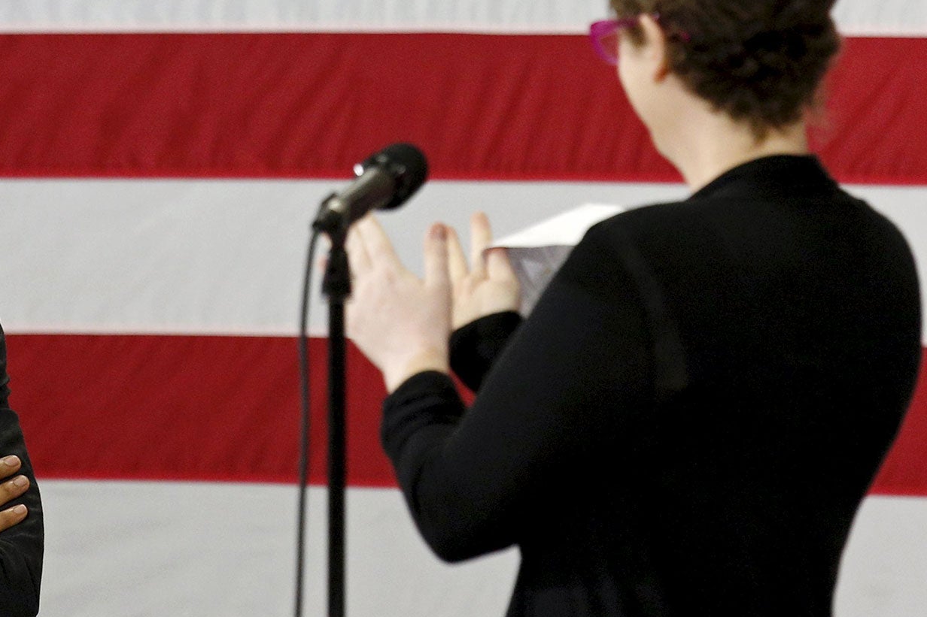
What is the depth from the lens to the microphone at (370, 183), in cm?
879.1
